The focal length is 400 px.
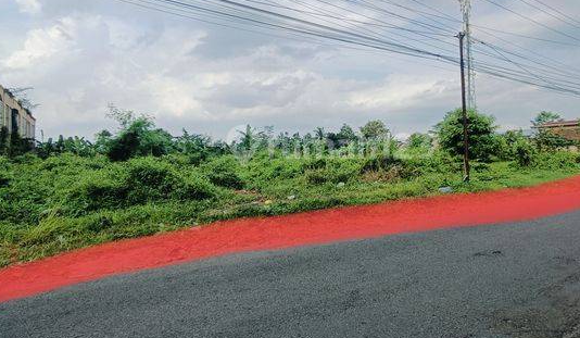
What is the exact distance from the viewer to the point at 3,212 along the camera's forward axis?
1031cm

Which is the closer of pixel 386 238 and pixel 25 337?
pixel 25 337

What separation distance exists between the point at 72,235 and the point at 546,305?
867 cm

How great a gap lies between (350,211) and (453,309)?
6992 millimetres

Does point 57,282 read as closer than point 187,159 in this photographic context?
Yes

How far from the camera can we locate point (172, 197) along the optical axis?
12101mm

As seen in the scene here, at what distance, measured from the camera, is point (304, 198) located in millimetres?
12488

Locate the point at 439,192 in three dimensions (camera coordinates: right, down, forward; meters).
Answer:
(5.43, 0.87, 14.12)

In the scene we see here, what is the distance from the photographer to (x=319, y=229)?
9.09 meters

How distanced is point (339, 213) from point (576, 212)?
620cm

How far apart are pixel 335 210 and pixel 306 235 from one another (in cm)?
301

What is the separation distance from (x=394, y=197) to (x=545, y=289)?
27.5 feet

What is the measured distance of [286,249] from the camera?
7387 mm

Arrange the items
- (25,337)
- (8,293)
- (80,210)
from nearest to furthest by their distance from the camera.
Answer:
(25,337), (8,293), (80,210)

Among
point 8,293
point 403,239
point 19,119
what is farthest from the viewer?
point 19,119

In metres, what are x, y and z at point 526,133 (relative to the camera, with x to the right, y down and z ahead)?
(20.11, -3.01, 32.14)

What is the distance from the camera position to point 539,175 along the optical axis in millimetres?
18303

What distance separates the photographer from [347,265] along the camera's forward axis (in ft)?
20.0

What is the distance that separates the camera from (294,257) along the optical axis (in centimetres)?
679

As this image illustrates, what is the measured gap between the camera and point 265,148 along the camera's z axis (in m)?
24.0

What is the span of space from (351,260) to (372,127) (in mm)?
42818

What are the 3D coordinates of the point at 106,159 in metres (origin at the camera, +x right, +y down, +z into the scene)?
(-8.42, -0.49, 19.64)

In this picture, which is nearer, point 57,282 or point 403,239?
point 57,282
